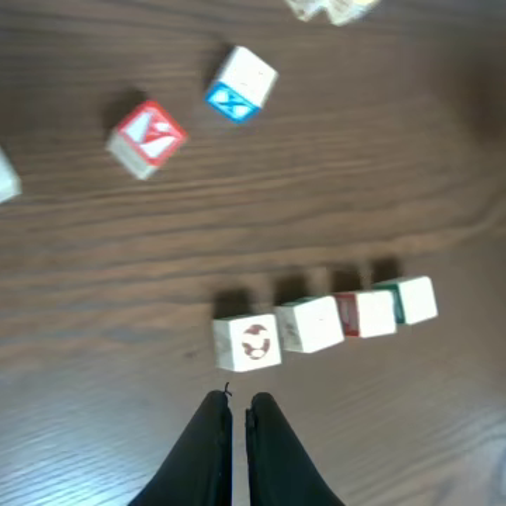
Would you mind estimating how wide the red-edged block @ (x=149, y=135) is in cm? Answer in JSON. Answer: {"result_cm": 4.0}
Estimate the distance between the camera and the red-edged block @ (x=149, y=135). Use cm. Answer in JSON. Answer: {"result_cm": 25.8}
